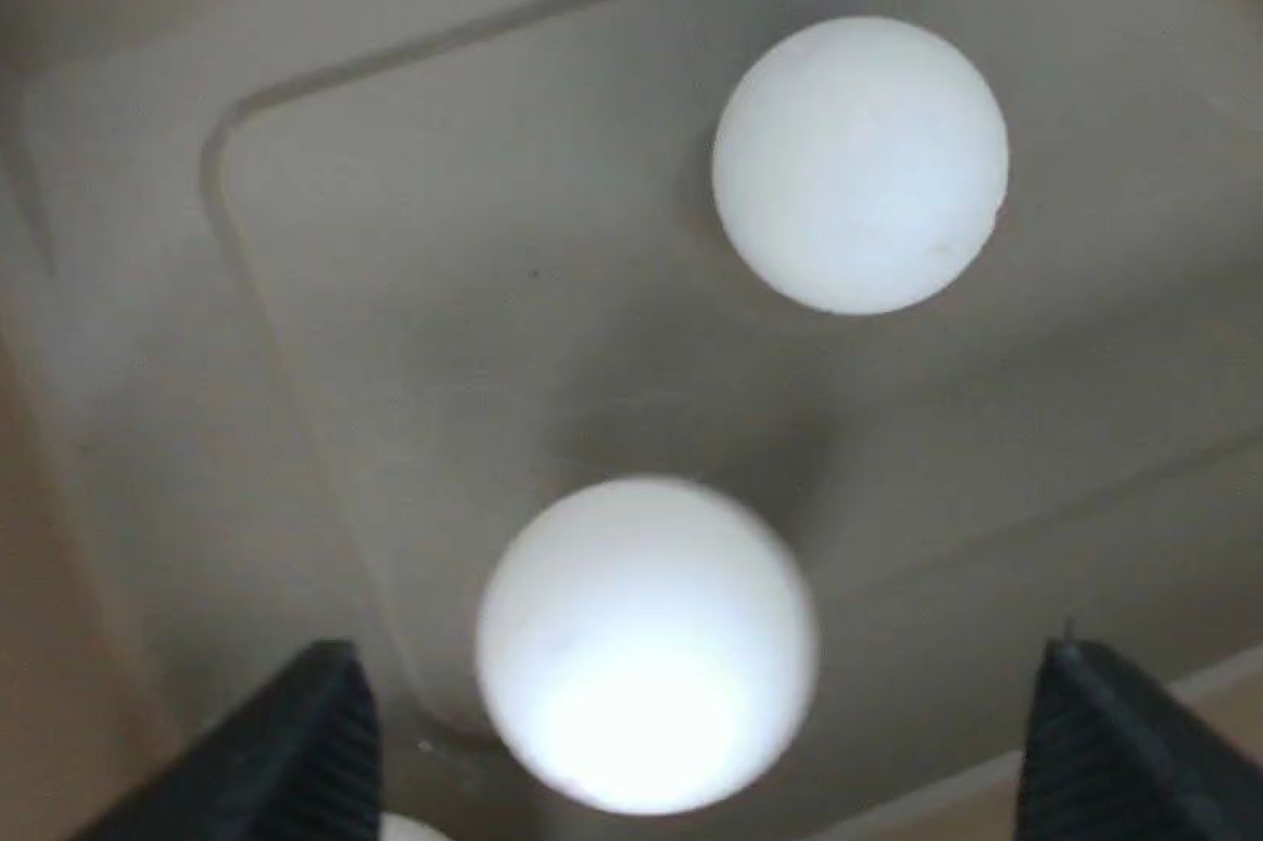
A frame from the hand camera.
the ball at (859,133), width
Around 3.9 centimeters.
